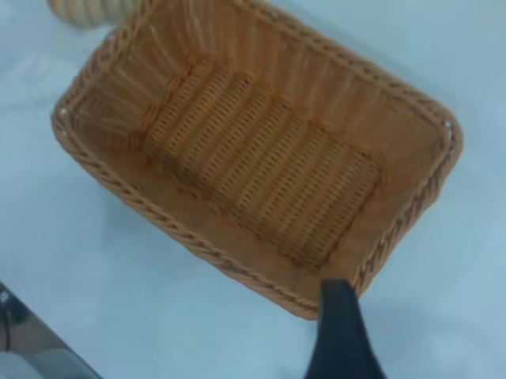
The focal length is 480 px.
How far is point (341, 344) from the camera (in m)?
0.09
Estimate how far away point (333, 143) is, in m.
0.46
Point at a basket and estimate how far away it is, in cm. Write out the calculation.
Pixel: (182, 237)
Edge pixels: (98, 48), (405, 232)
Size in the image = sqrt((405 - 98)**2 + (232 - 48)**2) = 358 px
Actual size ~ 29.1 cm
Depth = focal length * actual size / size in the image = 480 * 29.1 / 358 = 39.0 cm
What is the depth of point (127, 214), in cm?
47.6
